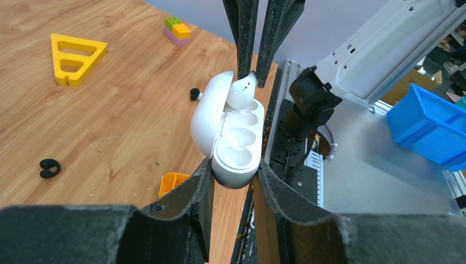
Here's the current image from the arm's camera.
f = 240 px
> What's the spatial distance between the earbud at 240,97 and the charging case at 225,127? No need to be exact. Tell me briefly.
approx 2 cm
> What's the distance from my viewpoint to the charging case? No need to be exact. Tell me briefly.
It's about 12 cm away.
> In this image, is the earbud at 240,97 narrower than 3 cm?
yes
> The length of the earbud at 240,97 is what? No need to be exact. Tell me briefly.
2 cm or so.
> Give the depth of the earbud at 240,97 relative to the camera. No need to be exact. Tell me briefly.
Estimated at 13 cm.
